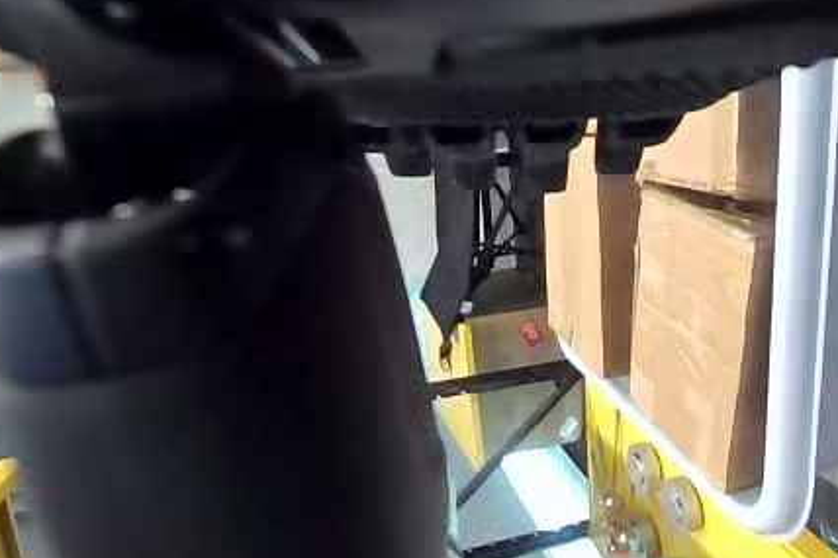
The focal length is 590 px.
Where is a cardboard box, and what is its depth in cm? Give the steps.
Location: (703, 255)
Edges: (695, 465), (707, 203)
Span in the image = √((707 − 695)² + (465 − 203)²) = 262 px
Actual span ≈ 20.7 cm
Distance from the camera = focal length × actual span ÷ span in the image = 590 × 20.7 ÷ 262 = 46.6 cm
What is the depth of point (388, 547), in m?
0.069
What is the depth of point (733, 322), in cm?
40.7
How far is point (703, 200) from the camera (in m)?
0.434
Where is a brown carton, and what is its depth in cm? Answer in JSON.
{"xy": [582, 284], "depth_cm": 60.2}
